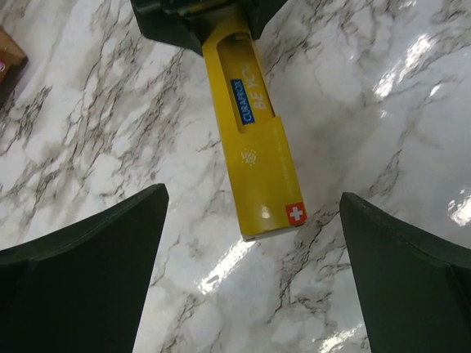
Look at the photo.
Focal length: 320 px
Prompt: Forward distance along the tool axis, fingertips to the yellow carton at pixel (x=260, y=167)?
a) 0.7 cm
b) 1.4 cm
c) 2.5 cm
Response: c

